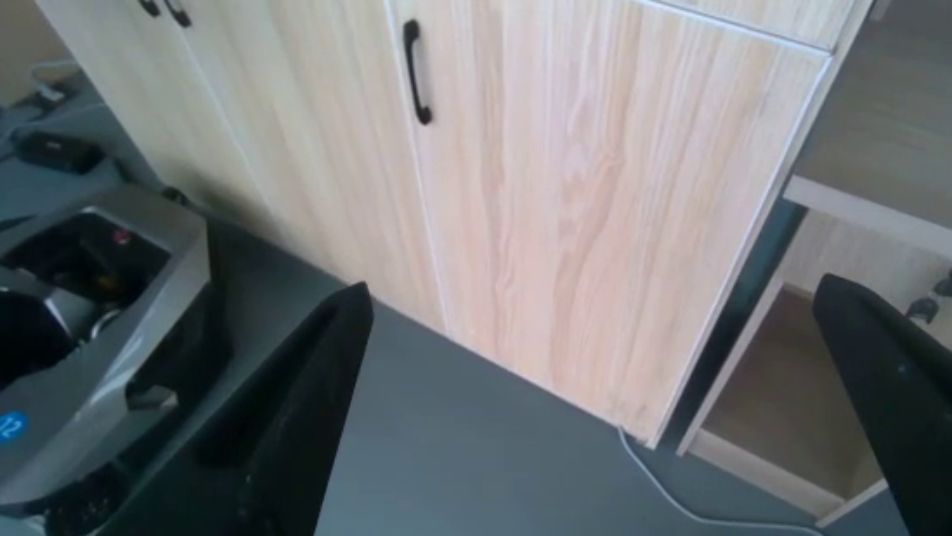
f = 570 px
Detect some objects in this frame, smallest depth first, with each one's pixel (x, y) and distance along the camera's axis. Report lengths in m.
light wooden cabinet: [597, 174]; 0.637 m
light wooden cabinet: [311, 91]; 0.767 m
light wooden cabinet: [141, 65]; 0.934 m
black power adapter: [49, 150]; 1.303 m

